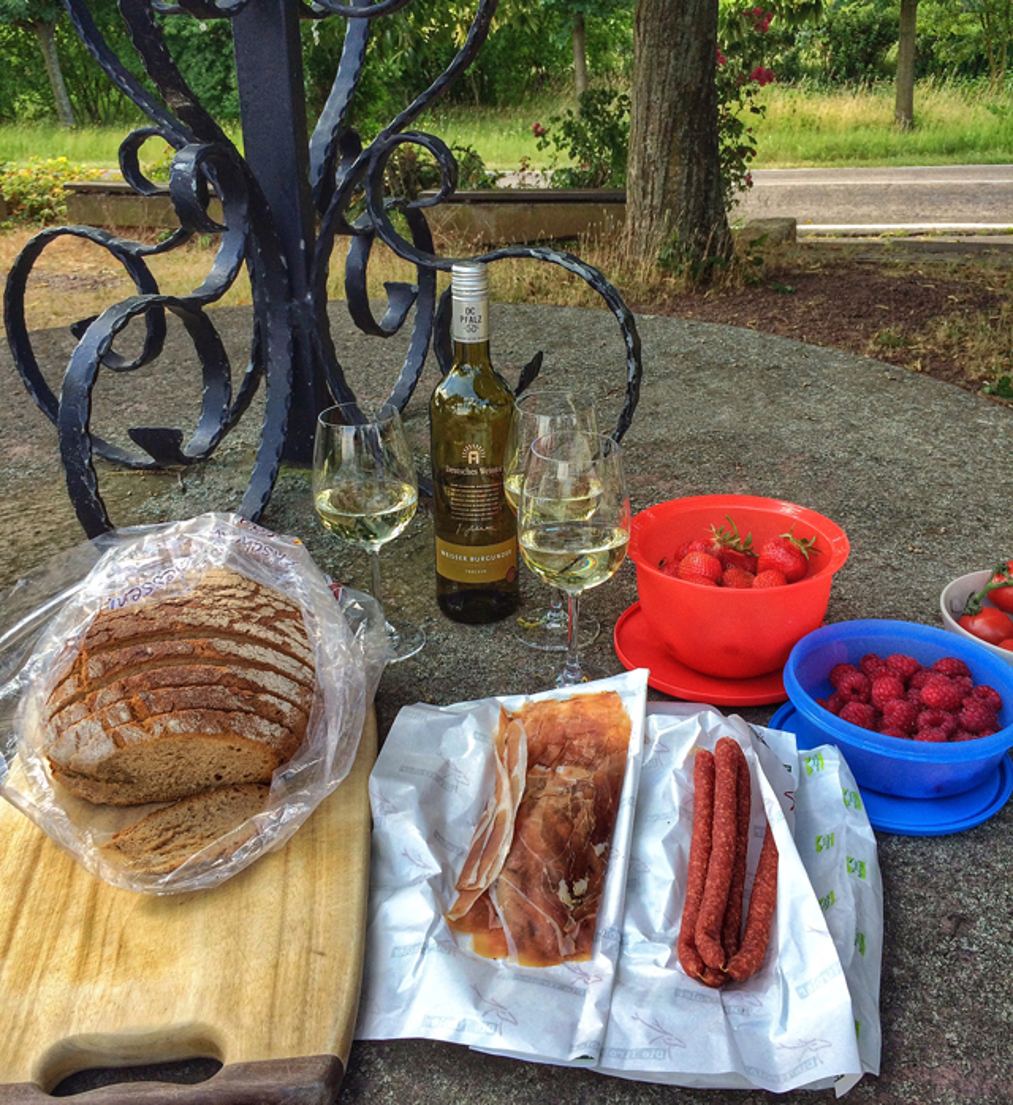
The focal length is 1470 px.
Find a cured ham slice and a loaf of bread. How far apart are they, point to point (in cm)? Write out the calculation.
Cured ham slice: pixel (553, 835), depth ≈ 100.1 cm
Loaf of bread: pixel (184, 695), depth ≈ 105.6 cm
Offset in the image plane ≈ 27.9 cm
Depth offset = 105.6 − 100.1 = 5.5 cm
Distance = √(offset in the image plane² + depth offset²) = √(27.9² + 5.5²) = 28.4 cm
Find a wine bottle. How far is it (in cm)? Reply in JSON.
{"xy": [474, 467], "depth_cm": 125.8}
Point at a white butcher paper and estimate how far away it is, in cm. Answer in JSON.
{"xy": [423, 892], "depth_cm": 99.5}
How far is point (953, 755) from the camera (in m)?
1.048
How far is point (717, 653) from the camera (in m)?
1.206
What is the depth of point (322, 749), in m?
1.091
